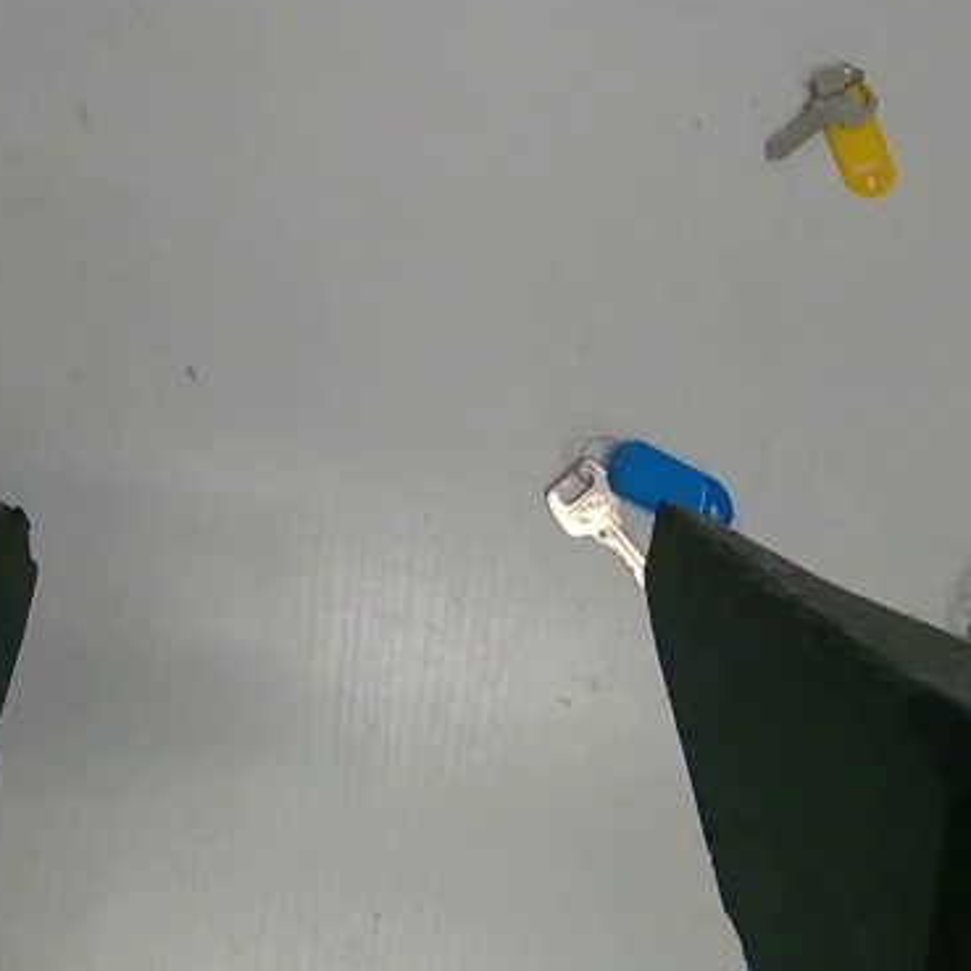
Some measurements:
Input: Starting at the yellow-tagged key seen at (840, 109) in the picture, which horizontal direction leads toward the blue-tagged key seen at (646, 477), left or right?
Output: Left
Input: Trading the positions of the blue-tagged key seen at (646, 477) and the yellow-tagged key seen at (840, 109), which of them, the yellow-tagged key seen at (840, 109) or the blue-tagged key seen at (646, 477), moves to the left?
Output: The yellow-tagged key
